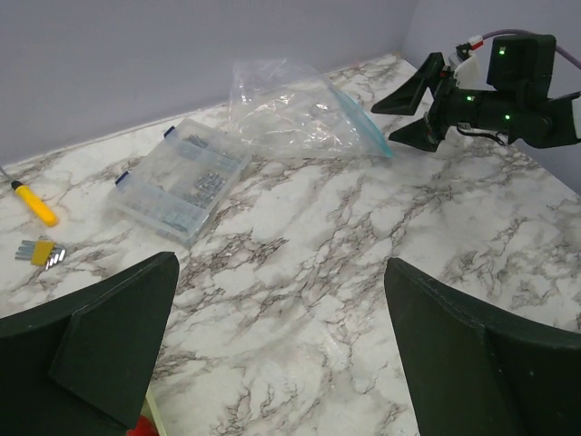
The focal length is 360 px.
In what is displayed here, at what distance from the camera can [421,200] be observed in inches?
24.46

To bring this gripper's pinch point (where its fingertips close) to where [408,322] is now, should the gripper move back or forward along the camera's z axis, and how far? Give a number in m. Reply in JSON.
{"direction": "back", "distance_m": 0.032}

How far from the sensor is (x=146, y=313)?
12.0cm

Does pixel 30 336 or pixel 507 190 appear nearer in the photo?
pixel 30 336

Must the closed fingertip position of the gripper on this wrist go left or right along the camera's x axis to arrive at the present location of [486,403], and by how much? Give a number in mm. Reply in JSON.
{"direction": "right", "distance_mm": 45}

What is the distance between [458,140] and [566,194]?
224 mm

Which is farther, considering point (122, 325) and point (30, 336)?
point (122, 325)

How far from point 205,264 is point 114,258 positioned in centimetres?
12.4

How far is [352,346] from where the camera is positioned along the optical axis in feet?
1.51

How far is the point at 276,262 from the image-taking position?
515 mm

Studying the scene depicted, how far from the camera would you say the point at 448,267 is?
549 mm

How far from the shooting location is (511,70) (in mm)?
454

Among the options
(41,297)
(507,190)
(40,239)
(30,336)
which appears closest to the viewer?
(30,336)

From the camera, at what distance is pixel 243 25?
0.61 metres

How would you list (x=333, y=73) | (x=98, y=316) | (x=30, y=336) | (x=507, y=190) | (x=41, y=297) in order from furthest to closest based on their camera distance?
1. (x=333, y=73)
2. (x=507, y=190)
3. (x=41, y=297)
4. (x=98, y=316)
5. (x=30, y=336)

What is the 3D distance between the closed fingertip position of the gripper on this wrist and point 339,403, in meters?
0.34

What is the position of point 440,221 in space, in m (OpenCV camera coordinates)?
(0.250, -0.002, 0.601)

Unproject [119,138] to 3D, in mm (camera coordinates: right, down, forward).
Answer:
(-303, -146, 616)

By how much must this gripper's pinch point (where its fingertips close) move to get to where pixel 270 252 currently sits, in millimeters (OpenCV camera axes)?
(-26, 26, 374)

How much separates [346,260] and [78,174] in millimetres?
442

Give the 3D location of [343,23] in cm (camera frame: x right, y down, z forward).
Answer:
(10.6, -41.8, 74.2)

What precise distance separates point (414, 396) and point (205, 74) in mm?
653

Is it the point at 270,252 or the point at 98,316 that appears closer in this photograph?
the point at 98,316

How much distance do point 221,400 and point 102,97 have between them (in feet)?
1.61

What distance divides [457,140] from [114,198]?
65.2 cm

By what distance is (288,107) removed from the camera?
0.72 metres

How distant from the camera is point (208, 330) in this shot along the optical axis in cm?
44.7
